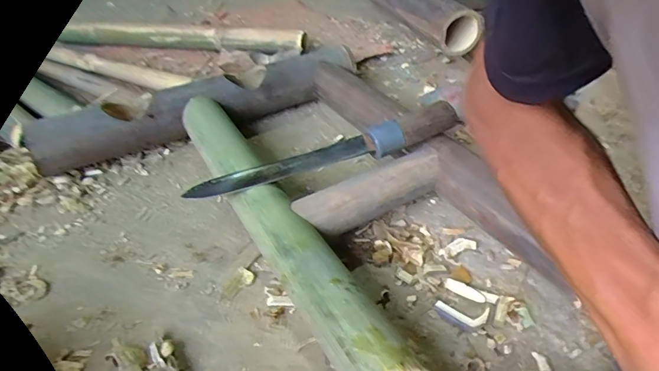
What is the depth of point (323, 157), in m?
0.48
